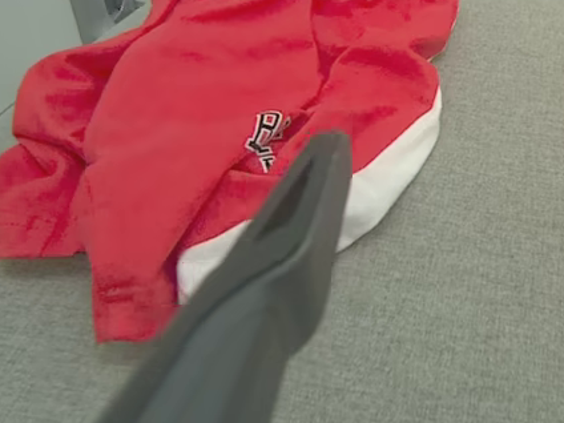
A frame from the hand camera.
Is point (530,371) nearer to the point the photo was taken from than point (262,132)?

Yes.

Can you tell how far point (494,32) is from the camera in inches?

Point (494,32) sits about 14.4 inches away.

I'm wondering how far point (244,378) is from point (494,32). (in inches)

Approximately 13.4 inches.

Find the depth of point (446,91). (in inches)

Around 12.8 inches.

